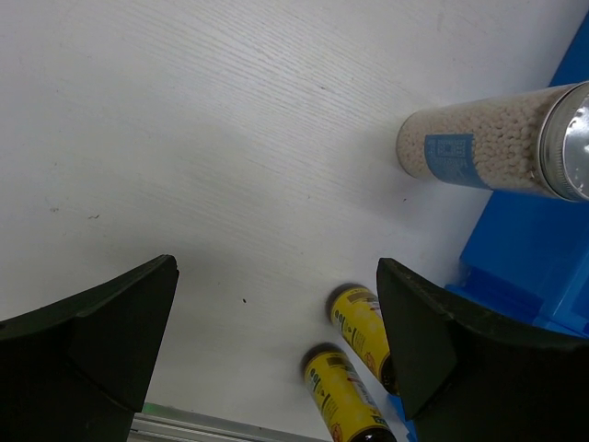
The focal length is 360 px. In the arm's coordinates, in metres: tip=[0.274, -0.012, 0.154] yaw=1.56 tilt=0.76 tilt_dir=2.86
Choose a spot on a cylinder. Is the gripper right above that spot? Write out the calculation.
Cylinder: at (352, 418)
Spot straight below the gripper: (238, 217)
Gap right in the picture ≈ 0.065 m
Gap up in the picture ≈ -0.125 m
Picture right, in the arm's axes = (cos(yaw), sin(yaw)) = (cos(1.56), sin(1.56)) = (0.011, 1.000)
Picture up, in the arm's axes = (-sin(yaw), cos(yaw)) = (-1.000, 0.011)
Move = gap right * picture right + gap up * picture up = 0.065 * (0.011, 1.000) + (-0.125) * (-1.000, 0.011) = (0.126, 0.064) m
New position = tip + move = (0.274, -0.012) + (0.126, 0.064) = (0.400, 0.052) m
Length of the move = sqrt(0.126^2 + 0.064^2) = 0.141 m
Lined up (within 0.02 m)? 0.141 >= 0.02, so no
